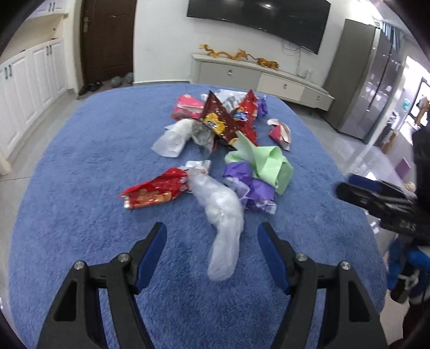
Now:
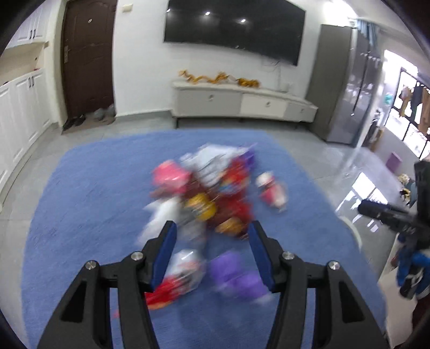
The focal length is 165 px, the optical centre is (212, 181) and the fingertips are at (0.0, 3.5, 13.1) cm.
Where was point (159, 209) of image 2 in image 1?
[176, 123]
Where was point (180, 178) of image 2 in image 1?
[197, 107]
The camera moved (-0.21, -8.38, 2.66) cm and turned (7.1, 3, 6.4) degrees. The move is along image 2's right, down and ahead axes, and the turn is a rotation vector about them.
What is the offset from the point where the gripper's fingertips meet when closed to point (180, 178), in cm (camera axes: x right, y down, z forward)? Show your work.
Same point in image 1: (197, 107)
Lens distortion: too large to triangulate
Depth ≈ 23.4 cm
Right of the camera ≈ -4.7 cm
Down from the camera ≈ -0.3 cm
Offset = (right, down, depth) − fingertips = (-4.7, -0.3, 23.4) − (0.0, 3.5, 13.1) = (-4.7, -3.8, 10.3) cm
Between the fingers? no
